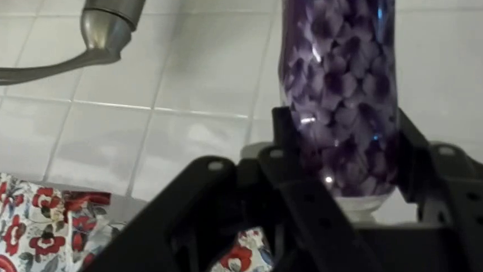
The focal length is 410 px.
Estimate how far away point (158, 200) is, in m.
0.103
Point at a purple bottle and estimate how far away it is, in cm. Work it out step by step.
Location: (336, 64)
Endpoints: (281, 49), (394, 46)
Span in the image = √((394 - 281)² + (49 - 46)²) = 113 px
Physical span ≈ 4.0 cm
Distance = focal length × physical span / span in the image = 410 × 4.0 / 113 = 14.5 cm
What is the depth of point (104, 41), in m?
0.354
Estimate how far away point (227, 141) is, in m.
0.370
